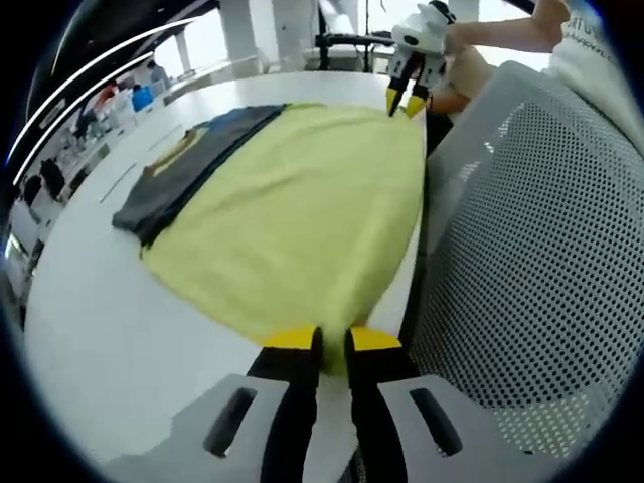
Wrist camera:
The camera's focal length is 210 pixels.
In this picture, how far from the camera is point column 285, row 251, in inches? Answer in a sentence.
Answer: Point column 285, row 251 sits 6.3 inches from the camera.
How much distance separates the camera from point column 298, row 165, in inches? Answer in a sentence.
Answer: The depth of point column 298, row 165 is 8.7 inches.
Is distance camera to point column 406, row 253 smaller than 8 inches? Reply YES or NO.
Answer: YES
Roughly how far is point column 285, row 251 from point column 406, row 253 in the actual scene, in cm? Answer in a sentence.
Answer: Point column 285, row 251 and point column 406, row 253 sit about 9.2 centimeters from each other.
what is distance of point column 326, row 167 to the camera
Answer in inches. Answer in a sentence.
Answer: The range from the camera to point column 326, row 167 is 8.5 inches.
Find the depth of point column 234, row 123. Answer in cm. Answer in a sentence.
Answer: The camera sees point column 234, row 123 at a depth of 31.1 centimeters.
